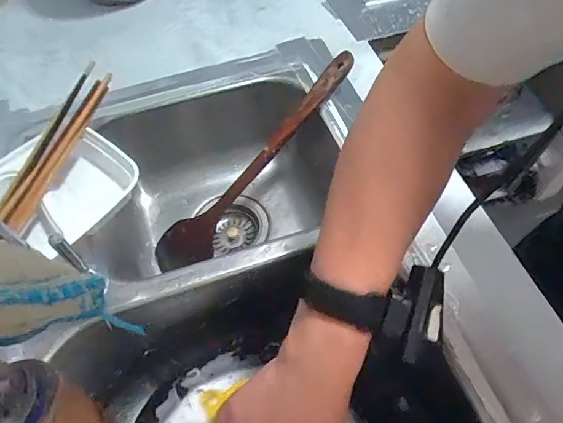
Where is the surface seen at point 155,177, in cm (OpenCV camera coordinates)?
(-18.2, -4.9, 61.3)

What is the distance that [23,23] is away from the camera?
68.0cm

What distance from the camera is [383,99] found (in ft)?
0.916

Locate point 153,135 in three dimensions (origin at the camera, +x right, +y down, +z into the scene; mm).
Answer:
(-172, -102, 567)

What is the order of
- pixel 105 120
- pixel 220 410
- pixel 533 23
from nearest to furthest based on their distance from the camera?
pixel 533 23, pixel 220 410, pixel 105 120

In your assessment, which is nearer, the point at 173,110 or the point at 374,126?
the point at 374,126

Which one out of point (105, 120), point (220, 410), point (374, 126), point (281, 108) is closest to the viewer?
point (374, 126)

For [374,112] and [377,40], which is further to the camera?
[377,40]

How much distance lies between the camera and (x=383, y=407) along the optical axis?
409mm

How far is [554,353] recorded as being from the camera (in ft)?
1.262

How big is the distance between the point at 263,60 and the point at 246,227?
0.803 ft

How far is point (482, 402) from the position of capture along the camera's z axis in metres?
0.361

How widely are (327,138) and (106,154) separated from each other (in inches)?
13.16

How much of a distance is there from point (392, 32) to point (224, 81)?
0.848 ft

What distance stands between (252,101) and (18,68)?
350 millimetres

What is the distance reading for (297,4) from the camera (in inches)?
26.86

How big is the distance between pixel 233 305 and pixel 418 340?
0.218m

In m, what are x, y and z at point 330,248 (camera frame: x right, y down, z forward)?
(0.034, 0.026, 0.298)

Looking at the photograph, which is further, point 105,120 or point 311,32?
point 311,32

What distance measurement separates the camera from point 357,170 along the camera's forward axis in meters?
0.283

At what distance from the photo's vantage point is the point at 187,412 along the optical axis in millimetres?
474

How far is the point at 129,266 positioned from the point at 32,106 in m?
0.260

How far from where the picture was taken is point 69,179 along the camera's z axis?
492mm
